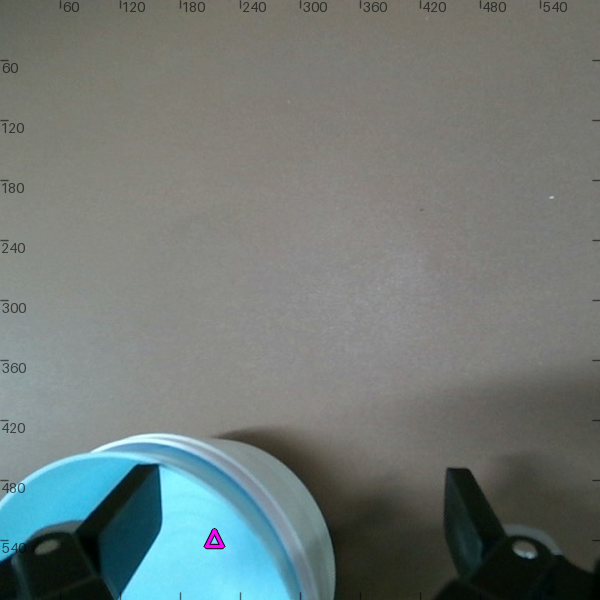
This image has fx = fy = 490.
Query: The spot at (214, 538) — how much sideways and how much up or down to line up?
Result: left: 42 mm, down: 45 mm
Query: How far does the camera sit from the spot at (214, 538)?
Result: about 204 mm
